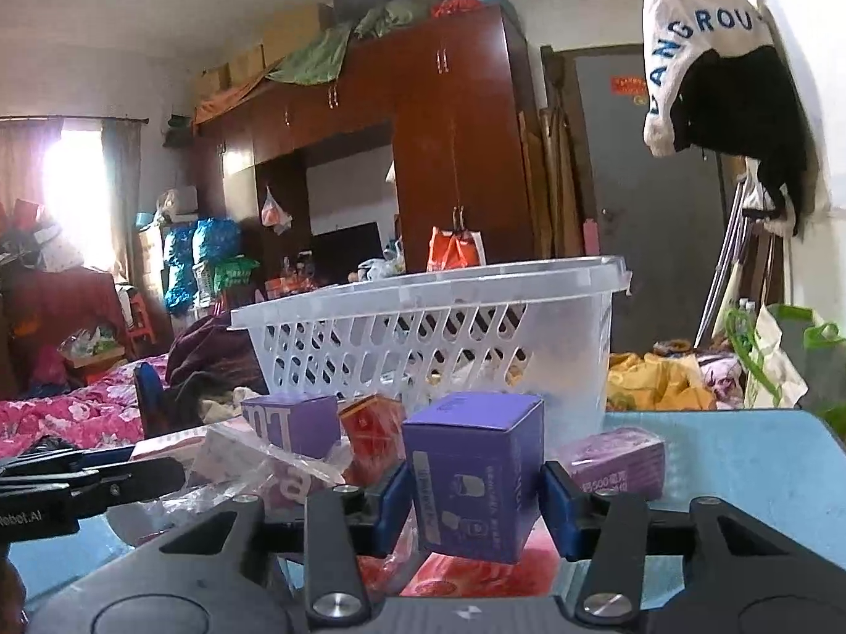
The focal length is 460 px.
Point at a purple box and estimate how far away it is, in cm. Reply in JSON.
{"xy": [472, 446], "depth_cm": 11.8}
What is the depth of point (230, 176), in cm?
296.4
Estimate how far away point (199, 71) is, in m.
2.959
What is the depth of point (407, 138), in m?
2.446
